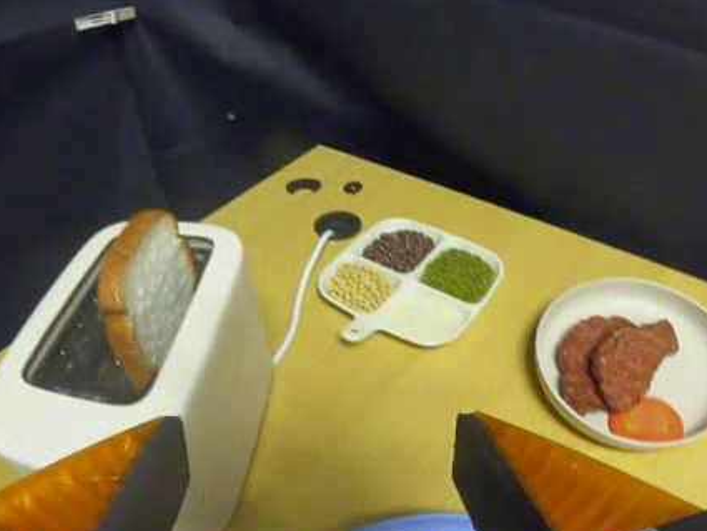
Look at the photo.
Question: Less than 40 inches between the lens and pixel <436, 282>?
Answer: Yes

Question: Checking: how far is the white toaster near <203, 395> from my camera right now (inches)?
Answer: Approximately 11.2 inches

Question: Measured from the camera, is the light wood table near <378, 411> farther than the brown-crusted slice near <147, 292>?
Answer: Yes

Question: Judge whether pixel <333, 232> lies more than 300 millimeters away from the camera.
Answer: Yes

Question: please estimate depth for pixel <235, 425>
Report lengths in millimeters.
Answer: Approximately 345 millimeters

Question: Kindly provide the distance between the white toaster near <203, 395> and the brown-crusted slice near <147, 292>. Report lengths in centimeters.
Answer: Approximately 7.2 centimeters

